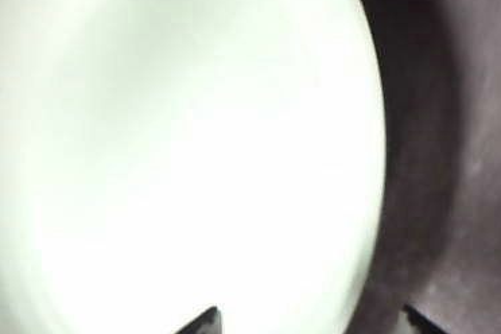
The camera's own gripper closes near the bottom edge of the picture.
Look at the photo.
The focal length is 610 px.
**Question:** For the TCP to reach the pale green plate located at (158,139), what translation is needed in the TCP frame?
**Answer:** left: 0.054 meters, then up: 0.016 meters, then forward: 0.093 meters

